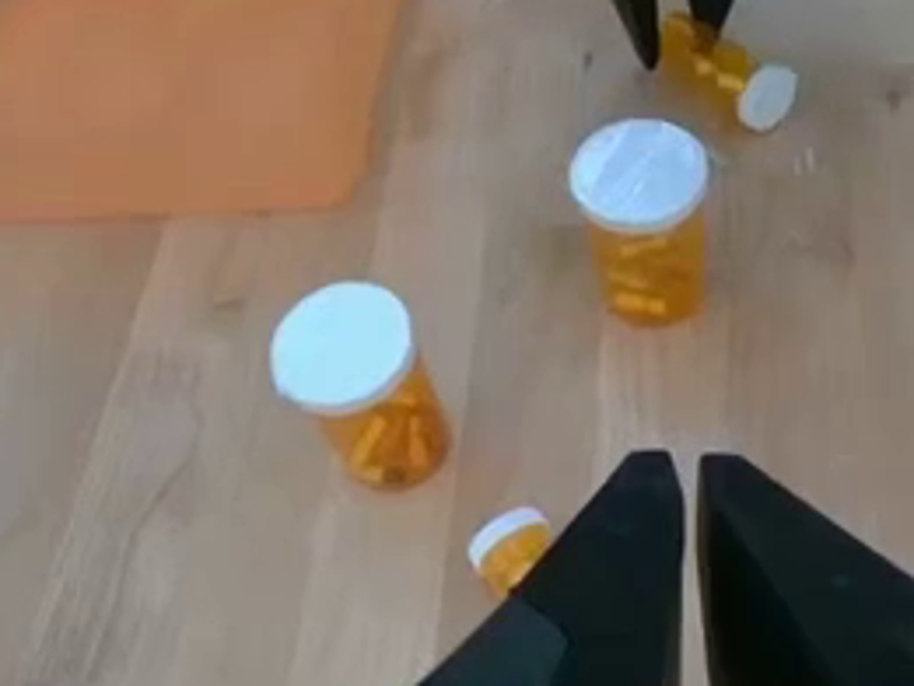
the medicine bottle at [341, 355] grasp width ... 1.4 inches
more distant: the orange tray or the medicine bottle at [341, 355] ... the orange tray
